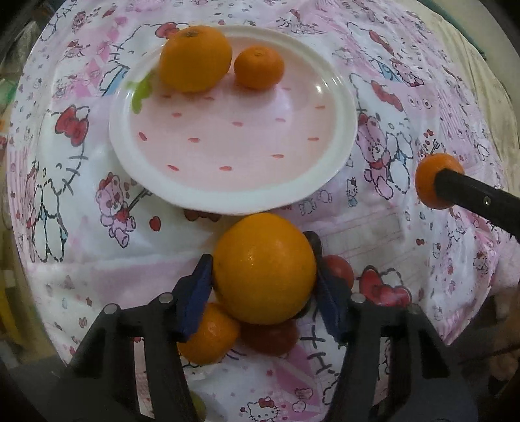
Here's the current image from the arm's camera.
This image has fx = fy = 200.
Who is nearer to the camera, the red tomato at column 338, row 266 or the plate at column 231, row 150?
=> The red tomato.
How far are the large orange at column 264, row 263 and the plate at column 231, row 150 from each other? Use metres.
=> 0.09 m.
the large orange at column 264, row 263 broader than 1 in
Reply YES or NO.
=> YES.
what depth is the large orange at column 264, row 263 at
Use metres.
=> 0.09 m.
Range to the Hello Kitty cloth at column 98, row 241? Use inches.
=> 4 in.
